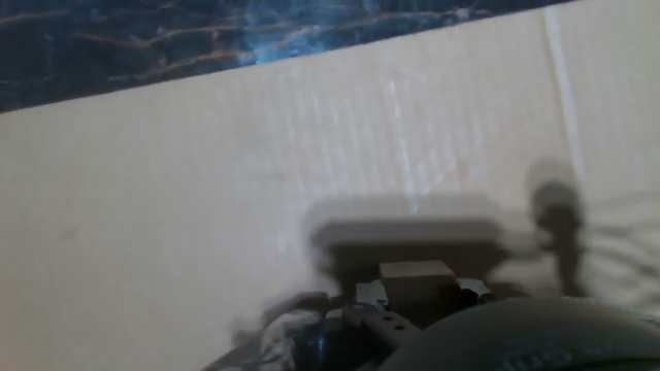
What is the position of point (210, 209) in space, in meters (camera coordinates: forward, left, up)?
(0.234, 0.063, -0.011)

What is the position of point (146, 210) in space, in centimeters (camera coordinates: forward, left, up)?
(23.3, 9.4, -1.1)

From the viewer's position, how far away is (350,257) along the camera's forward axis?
236 mm

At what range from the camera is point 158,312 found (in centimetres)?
23.3

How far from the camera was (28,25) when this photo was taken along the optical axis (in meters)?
0.233

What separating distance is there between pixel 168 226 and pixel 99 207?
0.114 ft

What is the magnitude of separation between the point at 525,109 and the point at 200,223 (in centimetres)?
17.4

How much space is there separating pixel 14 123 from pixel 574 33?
284 mm

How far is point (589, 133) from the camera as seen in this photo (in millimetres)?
239

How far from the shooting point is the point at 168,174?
23.3cm

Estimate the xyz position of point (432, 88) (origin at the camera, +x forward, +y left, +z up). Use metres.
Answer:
(0.237, -0.049, 0.051)

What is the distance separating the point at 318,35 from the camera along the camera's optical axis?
236mm

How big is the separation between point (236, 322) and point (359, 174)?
0.096 m

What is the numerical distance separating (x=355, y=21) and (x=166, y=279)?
161mm

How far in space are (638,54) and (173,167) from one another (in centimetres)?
24.3

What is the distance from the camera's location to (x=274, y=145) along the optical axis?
235 mm

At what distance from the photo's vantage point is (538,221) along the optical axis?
0.238 metres

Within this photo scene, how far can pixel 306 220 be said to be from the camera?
23.5 centimetres
